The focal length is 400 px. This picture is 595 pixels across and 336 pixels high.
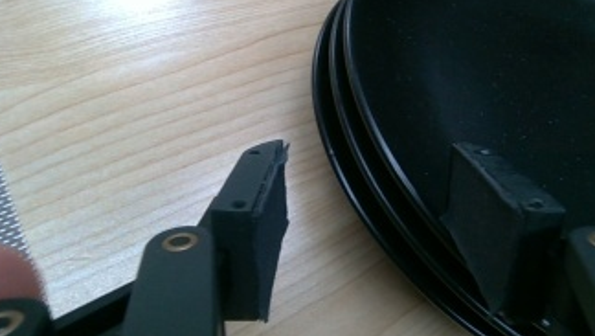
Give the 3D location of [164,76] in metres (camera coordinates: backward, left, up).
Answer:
(-0.171, 0.055, 0.039)

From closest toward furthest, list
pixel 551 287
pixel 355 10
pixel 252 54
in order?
pixel 551 287, pixel 355 10, pixel 252 54

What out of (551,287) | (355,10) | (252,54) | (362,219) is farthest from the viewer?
(252,54)

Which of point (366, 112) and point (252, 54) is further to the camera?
point (252, 54)

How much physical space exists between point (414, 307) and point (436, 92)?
0.293 ft

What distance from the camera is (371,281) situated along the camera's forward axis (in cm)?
14.4

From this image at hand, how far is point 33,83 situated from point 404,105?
0.143 meters

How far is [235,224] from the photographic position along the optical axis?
0.074m

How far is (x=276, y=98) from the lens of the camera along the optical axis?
17.7 centimetres

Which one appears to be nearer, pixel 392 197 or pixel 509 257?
pixel 509 257

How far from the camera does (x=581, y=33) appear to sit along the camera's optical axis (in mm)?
199

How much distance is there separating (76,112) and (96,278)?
0.064m

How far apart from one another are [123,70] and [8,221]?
0.070m

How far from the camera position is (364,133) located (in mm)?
117

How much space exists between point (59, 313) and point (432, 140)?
137 mm

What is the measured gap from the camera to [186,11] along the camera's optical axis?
0.628 ft

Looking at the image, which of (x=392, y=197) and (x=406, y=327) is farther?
(x=406, y=327)

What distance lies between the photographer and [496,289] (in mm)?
75

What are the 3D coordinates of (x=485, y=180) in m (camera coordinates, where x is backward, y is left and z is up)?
(-0.080, -0.039, -0.003)

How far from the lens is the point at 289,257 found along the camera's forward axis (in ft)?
0.470

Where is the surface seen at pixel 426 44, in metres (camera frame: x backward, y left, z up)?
(-0.177, -0.060, 0.057)

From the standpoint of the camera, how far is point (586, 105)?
18.1 centimetres

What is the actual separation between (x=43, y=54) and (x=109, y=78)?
0.088ft
